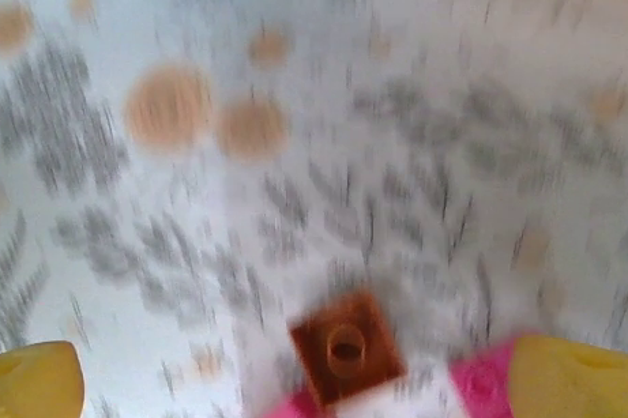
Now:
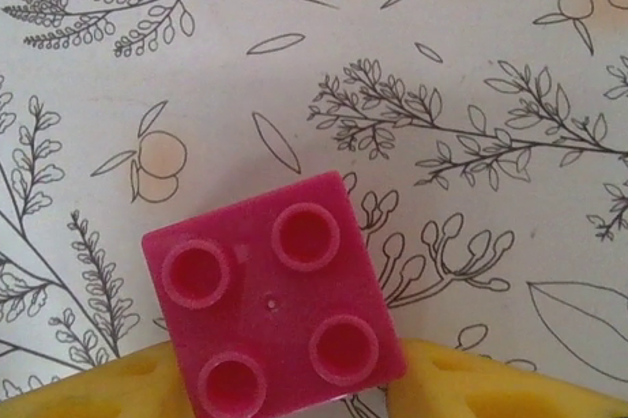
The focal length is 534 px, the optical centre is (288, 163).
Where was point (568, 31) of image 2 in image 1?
out of view
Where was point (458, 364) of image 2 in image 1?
on the gripper
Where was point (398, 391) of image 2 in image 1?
on the gripper
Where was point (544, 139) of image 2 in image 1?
out of view
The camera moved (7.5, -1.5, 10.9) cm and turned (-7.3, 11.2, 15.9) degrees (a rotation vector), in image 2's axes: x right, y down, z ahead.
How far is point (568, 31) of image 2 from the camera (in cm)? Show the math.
Same point in image 1: out of view, so can't triangulate
Depth ≈ 9.6 cm
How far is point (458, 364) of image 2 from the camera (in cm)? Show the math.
Same point in image 1: it moves with the camera, so can't triangulate
Depth ≈ 7.9 cm
